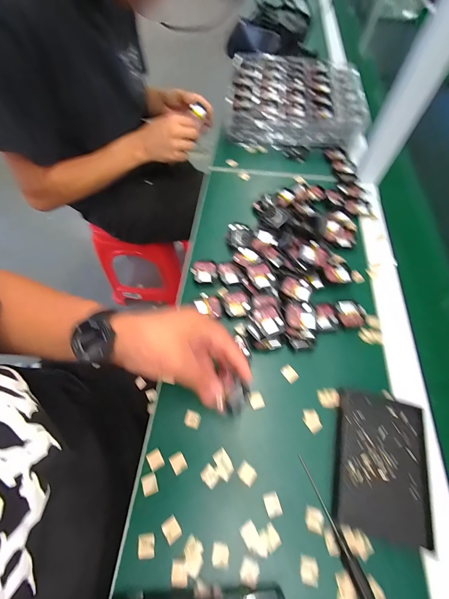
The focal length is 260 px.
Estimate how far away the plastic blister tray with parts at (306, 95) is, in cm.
61.1
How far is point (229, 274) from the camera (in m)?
0.41
